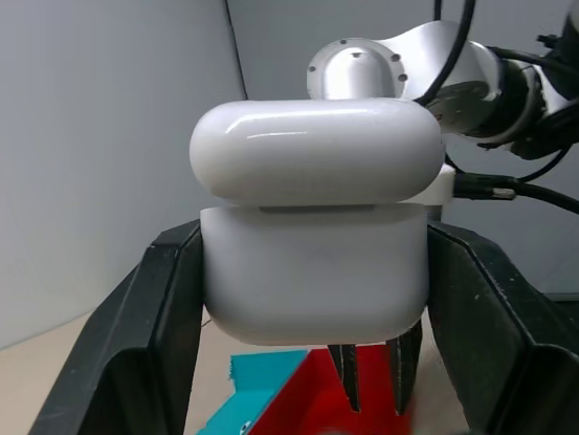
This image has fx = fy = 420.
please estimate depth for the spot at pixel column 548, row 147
About 35.5 centimeters
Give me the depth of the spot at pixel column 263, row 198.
About 8.0 centimeters
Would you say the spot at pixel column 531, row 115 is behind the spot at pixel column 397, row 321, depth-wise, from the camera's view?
Yes
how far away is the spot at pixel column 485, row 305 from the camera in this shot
About 7.1 centimeters
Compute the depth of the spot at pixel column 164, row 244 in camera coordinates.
About 8.0 centimeters
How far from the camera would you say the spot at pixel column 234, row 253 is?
About 8.6 centimeters
